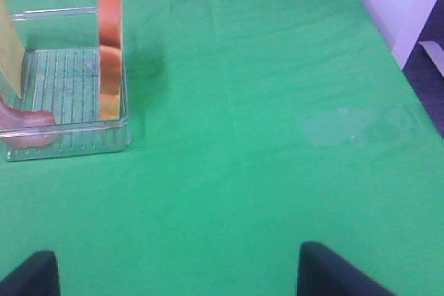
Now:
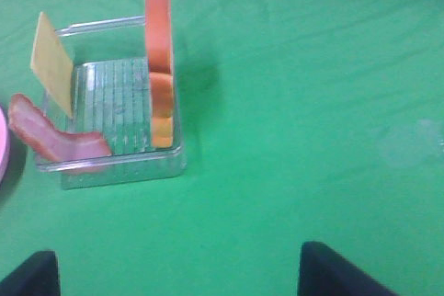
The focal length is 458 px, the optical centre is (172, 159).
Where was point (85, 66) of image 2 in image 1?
[37, 53]
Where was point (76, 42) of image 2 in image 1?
[29, 29]
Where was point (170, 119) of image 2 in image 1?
[118, 96]
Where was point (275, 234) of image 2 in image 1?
[210, 203]
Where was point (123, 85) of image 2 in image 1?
[74, 71]
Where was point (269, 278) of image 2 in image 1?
[203, 240]
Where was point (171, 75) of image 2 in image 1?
[121, 53]
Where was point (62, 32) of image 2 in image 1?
[16, 17]
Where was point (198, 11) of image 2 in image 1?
[147, 10]
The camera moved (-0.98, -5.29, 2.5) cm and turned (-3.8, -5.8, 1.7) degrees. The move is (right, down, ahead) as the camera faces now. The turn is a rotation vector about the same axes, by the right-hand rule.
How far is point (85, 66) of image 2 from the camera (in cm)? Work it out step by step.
Match in image 1: (37, 53)
Lens distortion: small
Without the rotation = (37, 53) rotated by (3.8, 5.8, -1.7) degrees = (81, 27)
Shift in y = 27 - 66 = -39 px
Pixels from centre = 27 - 159 = -132 px
Depth = (focal length * move down - pixels from centre * move ahead) / shift = (458 * (-5.29) - (-132) * 2.5) / (-39) = (-2422.82 - (-330)) / (-39) = -2092.82 / (-39) = 53.7 cm
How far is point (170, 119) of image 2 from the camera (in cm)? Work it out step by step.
Match in image 1: (118, 96)
Lens distortion: small
Without the rotation = (118, 96) rotated by (3.8, 5.8, -1.7) degrees = (162, 66)
Shift in y = 66 - 119 = -53 px
Pixels from centre = 66 - 159 = -93 px
Depth = (focal length * move down - pixels from centre * move ahead) / shift = (458 * (-5.29) - (-93) * 2.5) / (-53) = (-2422.82 - (-232.5)) / (-53) = -2190.32 / (-53) = 41.3 cm
